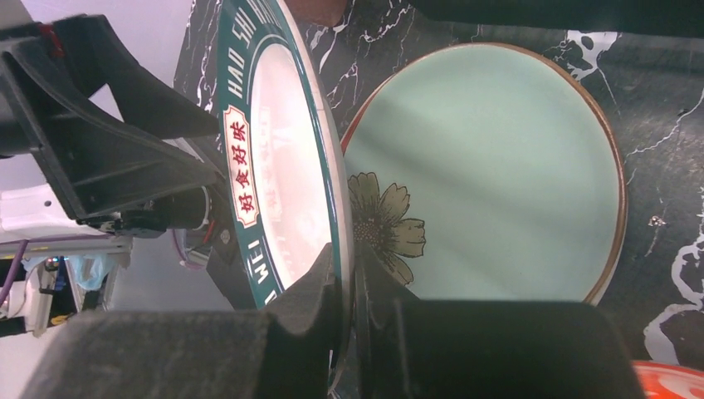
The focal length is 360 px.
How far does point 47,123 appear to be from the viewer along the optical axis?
0.631 feet

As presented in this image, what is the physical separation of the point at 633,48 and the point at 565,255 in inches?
4.84

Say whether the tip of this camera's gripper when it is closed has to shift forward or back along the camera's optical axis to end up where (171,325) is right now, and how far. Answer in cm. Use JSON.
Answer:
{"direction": "back", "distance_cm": 11.6}

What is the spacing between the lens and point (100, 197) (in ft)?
0.741

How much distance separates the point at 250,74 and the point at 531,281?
0.660 feet

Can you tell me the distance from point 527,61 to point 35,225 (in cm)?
49.9

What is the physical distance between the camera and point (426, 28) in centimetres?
29.1

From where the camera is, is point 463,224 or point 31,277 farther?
point 31,277

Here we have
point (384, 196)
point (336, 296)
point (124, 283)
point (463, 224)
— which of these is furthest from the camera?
point (124, 283)

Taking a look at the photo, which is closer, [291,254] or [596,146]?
[596,146]

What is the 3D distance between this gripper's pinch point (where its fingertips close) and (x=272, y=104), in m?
0.102

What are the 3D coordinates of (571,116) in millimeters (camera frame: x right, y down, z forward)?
(119, -47, 194)

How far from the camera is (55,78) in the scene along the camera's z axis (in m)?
0.187

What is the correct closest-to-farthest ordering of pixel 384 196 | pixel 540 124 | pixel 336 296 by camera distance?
1. pixel 336 296
2. pixel 540 124
3. pixel 384 196

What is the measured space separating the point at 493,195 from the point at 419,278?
0.079 m

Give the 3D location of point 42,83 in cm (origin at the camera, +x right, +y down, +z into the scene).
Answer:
(-15.7, -6.0, 18.0)

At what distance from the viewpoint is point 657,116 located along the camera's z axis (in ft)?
0.630

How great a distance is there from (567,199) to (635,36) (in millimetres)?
100

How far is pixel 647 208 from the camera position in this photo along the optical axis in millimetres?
193

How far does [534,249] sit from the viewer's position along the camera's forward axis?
0.207 m

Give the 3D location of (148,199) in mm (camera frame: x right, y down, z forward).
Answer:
(-135, -3, 237)

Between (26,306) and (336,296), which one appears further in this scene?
(26,306)

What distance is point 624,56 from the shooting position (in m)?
0.203

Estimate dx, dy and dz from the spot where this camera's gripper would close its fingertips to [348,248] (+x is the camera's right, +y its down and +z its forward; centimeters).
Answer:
(0.7, -0.4, -4.1)

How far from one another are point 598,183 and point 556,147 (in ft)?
0.100

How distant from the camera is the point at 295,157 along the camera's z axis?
8.15 inches

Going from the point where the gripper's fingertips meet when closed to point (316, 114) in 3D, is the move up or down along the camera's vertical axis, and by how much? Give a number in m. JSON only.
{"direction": "up", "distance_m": 0.044}
